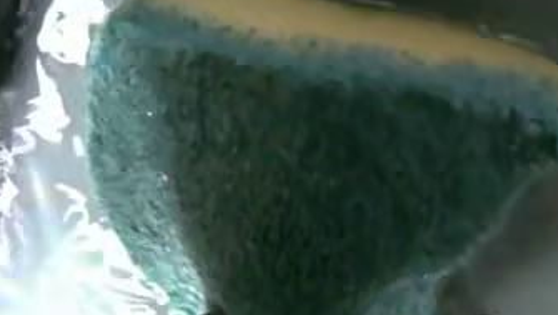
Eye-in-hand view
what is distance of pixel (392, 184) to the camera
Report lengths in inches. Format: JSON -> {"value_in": 2.7}
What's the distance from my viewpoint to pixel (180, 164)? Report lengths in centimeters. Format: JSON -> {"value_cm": 7.5}
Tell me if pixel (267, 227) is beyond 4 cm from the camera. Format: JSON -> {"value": true}
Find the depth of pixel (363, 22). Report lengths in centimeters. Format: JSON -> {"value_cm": 7.2}
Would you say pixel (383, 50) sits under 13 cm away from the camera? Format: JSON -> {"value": true}
